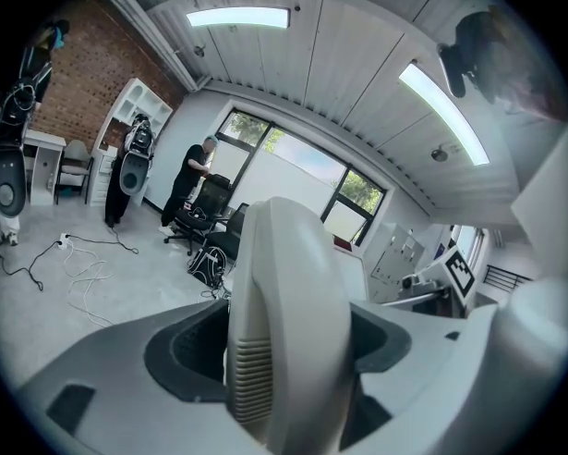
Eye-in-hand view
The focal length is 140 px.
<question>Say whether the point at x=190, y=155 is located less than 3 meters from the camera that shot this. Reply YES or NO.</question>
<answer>YES</answer>
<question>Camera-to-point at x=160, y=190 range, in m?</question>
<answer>2.15</answer>
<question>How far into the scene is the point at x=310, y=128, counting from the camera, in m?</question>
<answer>2.10</answer>
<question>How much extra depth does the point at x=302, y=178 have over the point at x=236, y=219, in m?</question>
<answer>0.55</answer>
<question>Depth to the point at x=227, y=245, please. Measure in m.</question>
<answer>1.61</answer>
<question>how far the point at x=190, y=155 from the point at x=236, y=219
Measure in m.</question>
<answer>1.17</answer>
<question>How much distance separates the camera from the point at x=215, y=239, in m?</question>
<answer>1.59</answer>
